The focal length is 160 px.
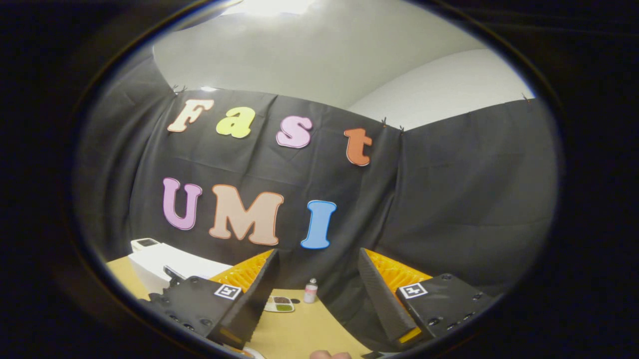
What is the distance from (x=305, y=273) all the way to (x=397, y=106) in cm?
195.5

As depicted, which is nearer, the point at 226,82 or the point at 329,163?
the point at 329,163

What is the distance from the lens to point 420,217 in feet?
2.471

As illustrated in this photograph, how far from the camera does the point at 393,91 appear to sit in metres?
1.590

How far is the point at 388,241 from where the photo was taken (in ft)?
2.912

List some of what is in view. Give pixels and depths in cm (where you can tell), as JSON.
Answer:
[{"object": "black cloth wall", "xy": [450, 199], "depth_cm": 61.0}, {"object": "yellow table", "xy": [299, 334]}, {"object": "small white bottle", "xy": [310, 290], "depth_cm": 65.2}]

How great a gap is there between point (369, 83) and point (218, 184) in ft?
8.161

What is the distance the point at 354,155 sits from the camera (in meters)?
1.005

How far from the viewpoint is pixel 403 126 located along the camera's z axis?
1259 mm

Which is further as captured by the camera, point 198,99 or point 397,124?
point 397,124

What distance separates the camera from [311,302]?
24.77 inches

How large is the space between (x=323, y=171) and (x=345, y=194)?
0.665ft

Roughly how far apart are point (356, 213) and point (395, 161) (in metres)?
0.527

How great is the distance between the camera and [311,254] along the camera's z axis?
854 millimetres

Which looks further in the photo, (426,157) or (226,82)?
(226,82)

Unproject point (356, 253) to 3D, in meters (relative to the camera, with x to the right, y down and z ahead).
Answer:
(0.234, 0.514, 0.919)

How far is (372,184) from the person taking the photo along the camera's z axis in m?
1.017

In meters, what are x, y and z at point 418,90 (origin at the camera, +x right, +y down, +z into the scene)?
(1.018, -1.086, 1.167)
